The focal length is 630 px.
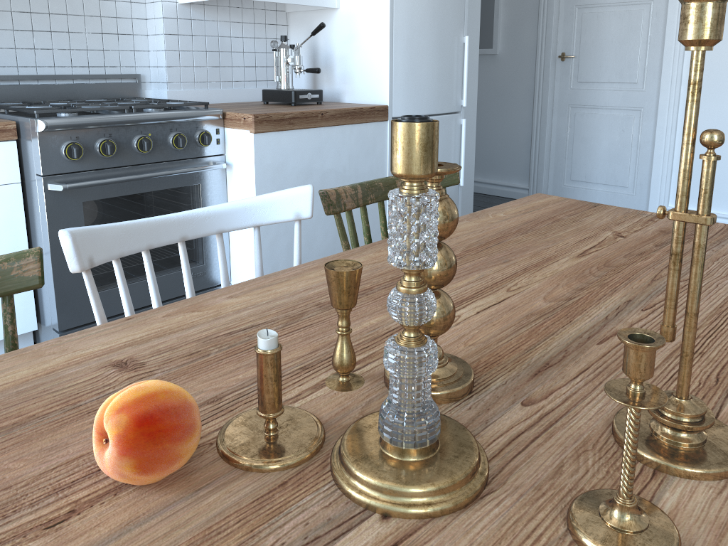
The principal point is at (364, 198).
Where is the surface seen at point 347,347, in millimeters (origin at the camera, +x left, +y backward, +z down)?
(18, -685, 163)

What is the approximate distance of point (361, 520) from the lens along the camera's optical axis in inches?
19.2

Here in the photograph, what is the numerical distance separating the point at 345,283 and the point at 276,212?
0.51m

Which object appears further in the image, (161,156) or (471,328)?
(161,156)

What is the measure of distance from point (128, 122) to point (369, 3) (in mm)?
1287

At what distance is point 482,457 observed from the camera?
1.81 ft

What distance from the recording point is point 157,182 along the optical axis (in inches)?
91.1

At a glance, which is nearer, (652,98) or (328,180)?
(328,180)

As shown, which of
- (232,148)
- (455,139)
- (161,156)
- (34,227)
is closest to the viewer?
(34,227)

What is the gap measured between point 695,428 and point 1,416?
0.66m

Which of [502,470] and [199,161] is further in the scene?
[199,161]

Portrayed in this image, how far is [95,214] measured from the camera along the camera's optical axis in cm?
216

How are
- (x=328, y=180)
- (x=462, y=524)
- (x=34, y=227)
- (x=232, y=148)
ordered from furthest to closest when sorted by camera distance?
(x=328, y=180) > (x=232, y=148) > (x=34, y=227) > (x=462, y=524)

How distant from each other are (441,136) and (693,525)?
2.80 meters

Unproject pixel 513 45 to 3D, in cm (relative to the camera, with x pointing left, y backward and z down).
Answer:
(-117, -491, -120)

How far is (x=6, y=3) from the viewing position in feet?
8.03

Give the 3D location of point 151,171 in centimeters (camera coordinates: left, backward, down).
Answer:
(78, -229, -10)

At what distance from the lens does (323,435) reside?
591mm

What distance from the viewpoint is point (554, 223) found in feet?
4.58

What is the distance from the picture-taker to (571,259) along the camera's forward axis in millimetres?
1142

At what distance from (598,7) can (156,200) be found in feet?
11.6

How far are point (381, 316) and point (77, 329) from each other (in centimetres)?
167

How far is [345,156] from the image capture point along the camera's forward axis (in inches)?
109
